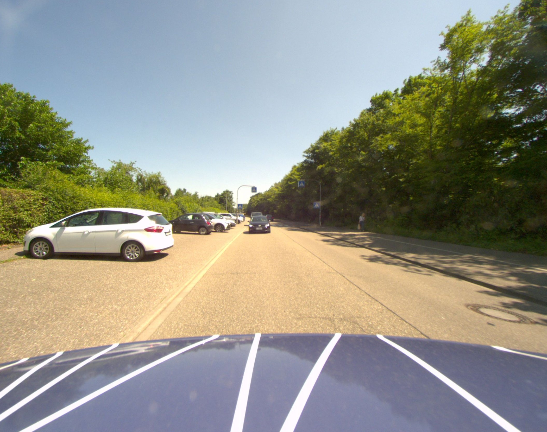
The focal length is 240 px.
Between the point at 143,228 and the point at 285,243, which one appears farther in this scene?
the point at 285,243

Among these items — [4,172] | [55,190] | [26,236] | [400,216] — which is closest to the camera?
[26,236]

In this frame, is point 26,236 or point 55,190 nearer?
point 26,236

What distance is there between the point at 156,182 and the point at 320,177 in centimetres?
2249

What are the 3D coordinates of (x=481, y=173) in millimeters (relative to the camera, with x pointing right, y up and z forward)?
(12620, 2603, 15423)

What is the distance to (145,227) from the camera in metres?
6.96

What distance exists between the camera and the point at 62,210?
9484mm

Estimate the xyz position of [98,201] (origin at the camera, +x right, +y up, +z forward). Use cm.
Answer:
(-943, 75, 1207)

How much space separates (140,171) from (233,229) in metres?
16.2

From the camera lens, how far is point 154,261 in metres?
7.67

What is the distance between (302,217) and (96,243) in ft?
154

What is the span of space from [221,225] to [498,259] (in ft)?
54.1

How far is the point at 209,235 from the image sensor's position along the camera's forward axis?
1737 centimetres

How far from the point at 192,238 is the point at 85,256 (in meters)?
7.92

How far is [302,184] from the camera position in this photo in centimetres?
3146

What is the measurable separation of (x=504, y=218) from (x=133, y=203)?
66.4 ft

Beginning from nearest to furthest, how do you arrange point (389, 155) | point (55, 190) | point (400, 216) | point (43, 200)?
point (43, 200), point (55, 190), point (400, 216), point (389, 155)

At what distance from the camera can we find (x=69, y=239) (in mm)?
6528

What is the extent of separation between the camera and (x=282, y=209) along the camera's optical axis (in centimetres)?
7709

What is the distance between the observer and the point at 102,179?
23847 mm

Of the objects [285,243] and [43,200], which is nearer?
[43,200]

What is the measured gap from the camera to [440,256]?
974 centimetres

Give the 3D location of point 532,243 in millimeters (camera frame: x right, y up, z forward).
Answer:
(11422, -1206, 11337)
